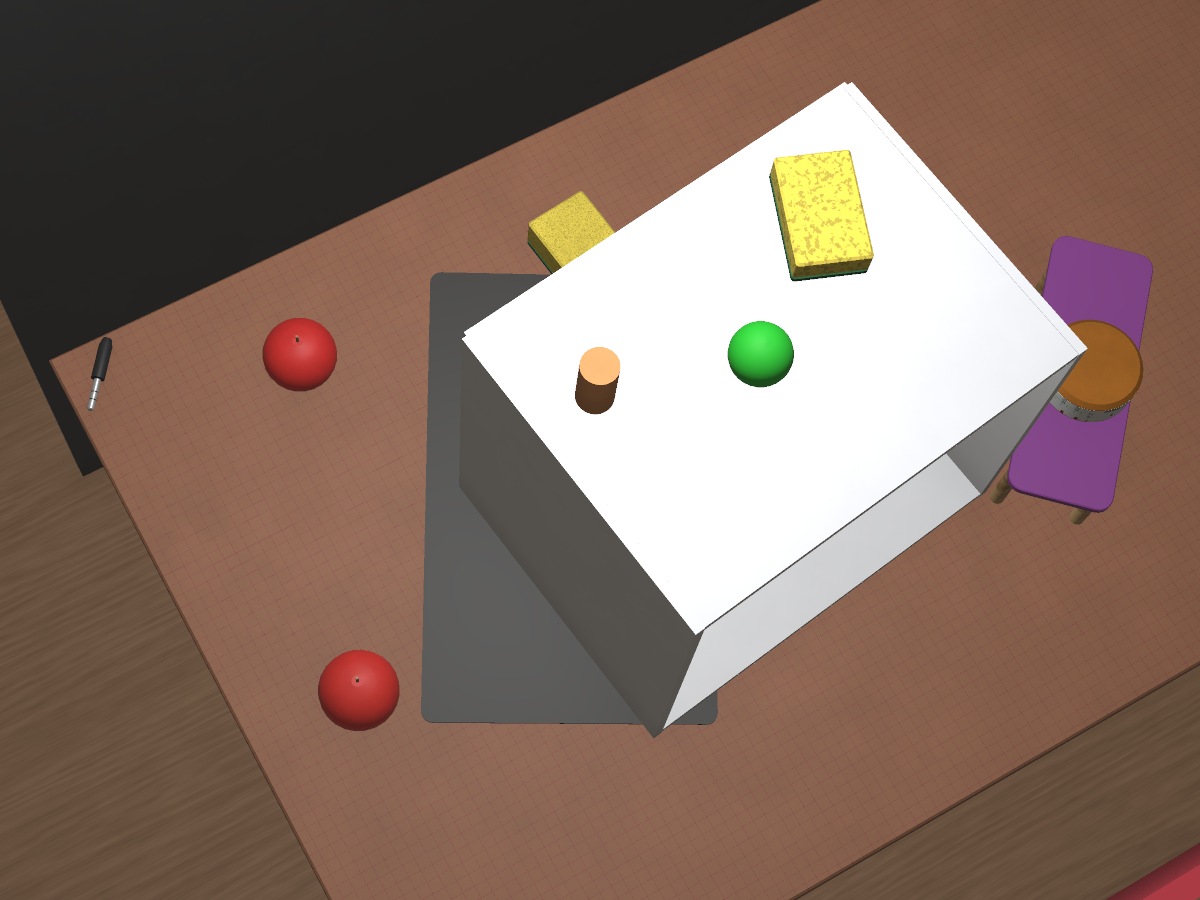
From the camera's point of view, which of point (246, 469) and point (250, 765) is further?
point (250, 765)

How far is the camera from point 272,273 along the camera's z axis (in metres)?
1.927

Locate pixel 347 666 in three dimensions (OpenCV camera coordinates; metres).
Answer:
(-0.208, 0.178, 1.742)

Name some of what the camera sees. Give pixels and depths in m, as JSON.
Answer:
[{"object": "cylinder", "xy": [597, 380], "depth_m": 1.499}, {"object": "plug", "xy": [99, 369], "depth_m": 1.870}]

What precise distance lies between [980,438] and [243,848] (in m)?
1.034

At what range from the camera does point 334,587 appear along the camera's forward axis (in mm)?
1827

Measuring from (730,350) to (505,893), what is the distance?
51.2 cm

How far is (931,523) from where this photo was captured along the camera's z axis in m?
1.874

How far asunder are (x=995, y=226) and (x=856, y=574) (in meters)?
0.380

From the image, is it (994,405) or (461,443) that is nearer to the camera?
(994,405)

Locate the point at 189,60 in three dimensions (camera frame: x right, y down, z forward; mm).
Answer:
(-362, -344, 1871)

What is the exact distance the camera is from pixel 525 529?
5.731ft

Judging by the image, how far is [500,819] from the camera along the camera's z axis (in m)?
1.765

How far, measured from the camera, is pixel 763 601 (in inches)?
72.34

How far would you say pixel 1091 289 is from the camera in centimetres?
188.0

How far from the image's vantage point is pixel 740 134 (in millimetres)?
2012

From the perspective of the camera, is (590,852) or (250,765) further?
(250,765)

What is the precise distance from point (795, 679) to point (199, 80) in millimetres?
754
